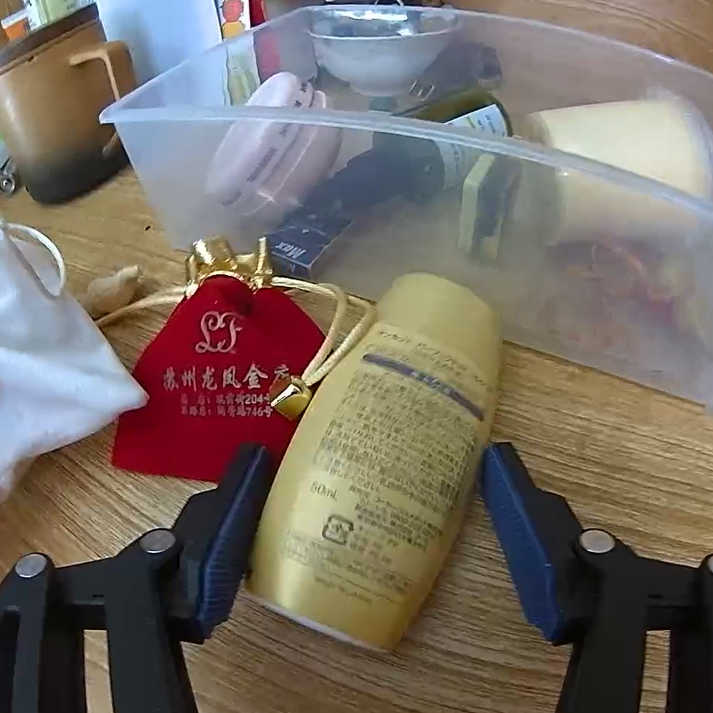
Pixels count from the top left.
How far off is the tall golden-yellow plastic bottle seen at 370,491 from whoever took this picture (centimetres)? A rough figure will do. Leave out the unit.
9
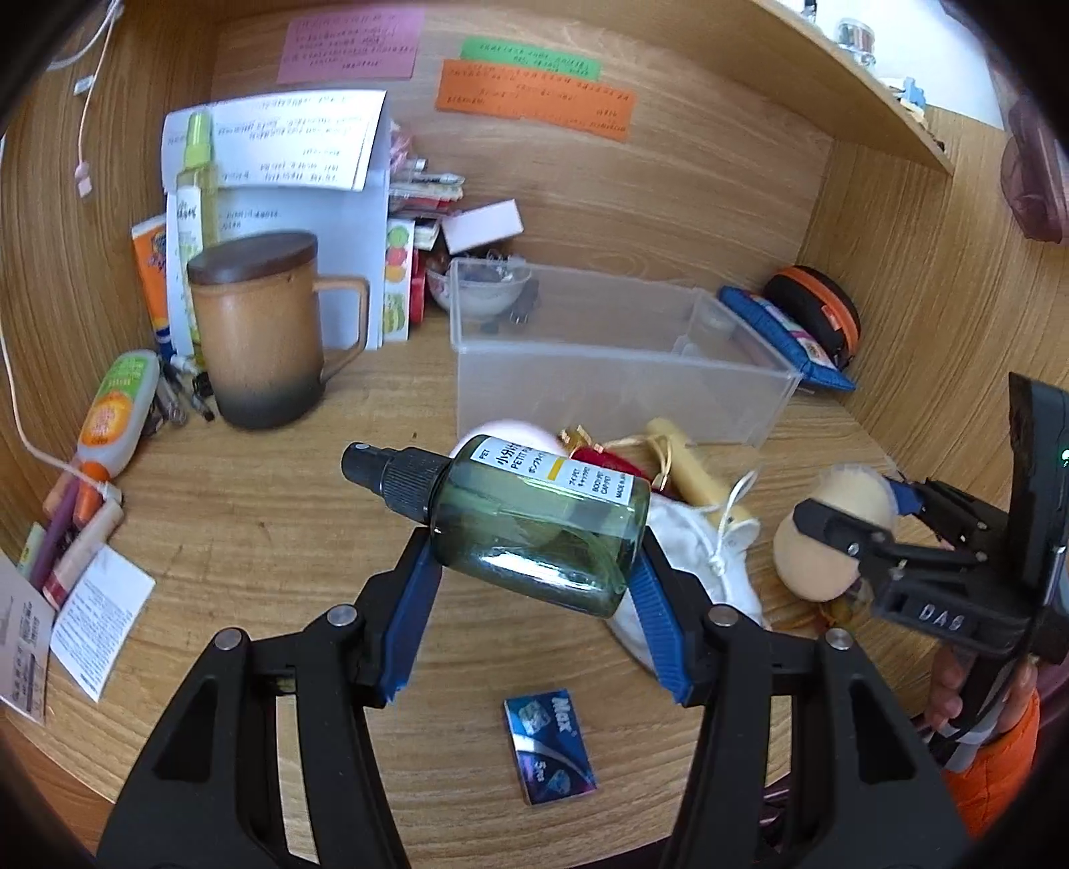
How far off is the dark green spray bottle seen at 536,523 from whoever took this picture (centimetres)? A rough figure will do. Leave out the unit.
10
